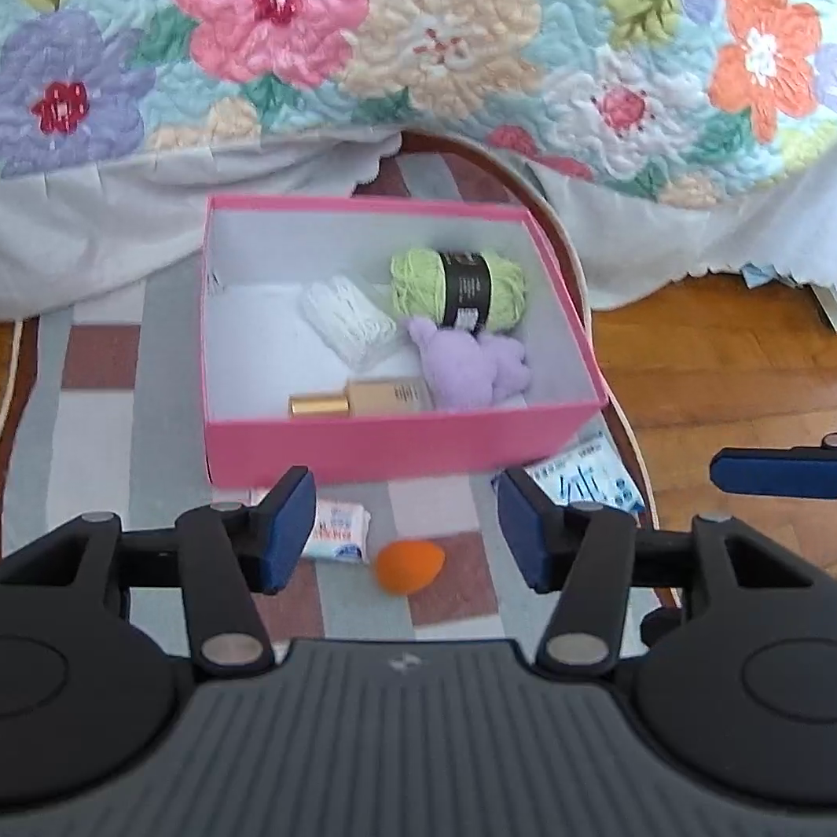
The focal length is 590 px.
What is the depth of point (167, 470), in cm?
41.0
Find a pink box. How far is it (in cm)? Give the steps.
Location: (266, 246)
Edges: (202, 343), (582, 329)
Size in pixels = sqrt((582 - 202)^2 + (343 - 329)^2) = 380 px
Actual size ≈ 31.2 cm
Depth = focal length * actual size / size in pixels = 590 * 31.2 / 380 = 48.4 cm
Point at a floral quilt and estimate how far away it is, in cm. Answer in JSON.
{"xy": [668, 29], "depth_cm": 36.3}
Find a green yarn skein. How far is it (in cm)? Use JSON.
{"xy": [419, 288], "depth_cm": 49.3}
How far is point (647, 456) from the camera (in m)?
0.53
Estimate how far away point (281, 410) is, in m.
0.46
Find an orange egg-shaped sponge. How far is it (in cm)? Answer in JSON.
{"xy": [405, 565], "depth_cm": 38.1}
